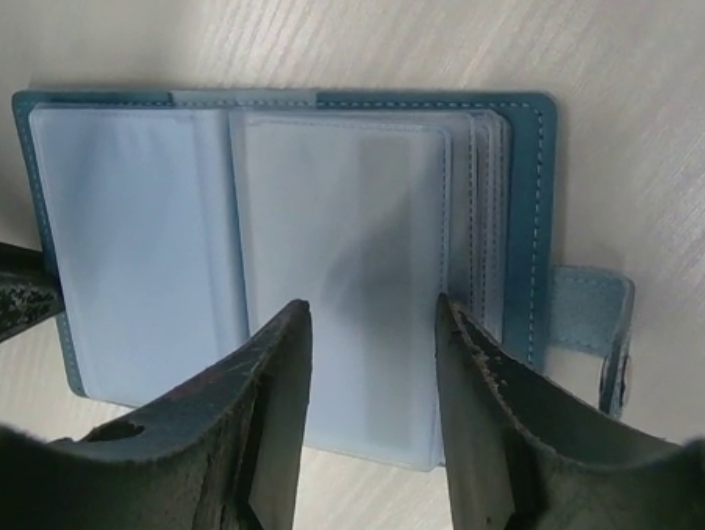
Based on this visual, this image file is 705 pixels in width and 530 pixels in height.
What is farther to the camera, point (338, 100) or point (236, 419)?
point (338, 100)

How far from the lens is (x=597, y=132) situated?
0.129m

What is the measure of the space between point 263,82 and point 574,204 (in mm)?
83

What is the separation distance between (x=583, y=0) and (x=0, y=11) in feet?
0.551

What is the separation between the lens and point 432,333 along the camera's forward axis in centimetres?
15.3

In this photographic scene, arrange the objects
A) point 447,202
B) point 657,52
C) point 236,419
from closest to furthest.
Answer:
1. point 236,419
2. point 657,52
3. point 447,202

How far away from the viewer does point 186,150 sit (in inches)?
6.36

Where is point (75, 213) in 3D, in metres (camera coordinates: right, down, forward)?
(-0.080, -0.015, 0.181)

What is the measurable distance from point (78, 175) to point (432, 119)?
104 mm

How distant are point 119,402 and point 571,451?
6.68 inches

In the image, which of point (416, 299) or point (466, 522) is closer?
point (466, 522)

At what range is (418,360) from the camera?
15.7 cm

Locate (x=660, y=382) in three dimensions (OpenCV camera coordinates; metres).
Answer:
(0.073, 0.028, 0.142)

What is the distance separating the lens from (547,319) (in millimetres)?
146

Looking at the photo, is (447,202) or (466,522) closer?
(466,522)

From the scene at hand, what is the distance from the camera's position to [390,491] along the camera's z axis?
0.616 feet

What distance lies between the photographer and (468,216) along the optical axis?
0.140 meters

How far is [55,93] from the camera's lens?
18.4cm

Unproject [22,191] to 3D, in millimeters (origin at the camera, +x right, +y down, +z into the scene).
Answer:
(-109, -25, 208)

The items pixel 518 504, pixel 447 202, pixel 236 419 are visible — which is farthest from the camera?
pixel 447 202

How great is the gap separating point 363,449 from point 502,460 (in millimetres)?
110

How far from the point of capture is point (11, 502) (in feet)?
0.114
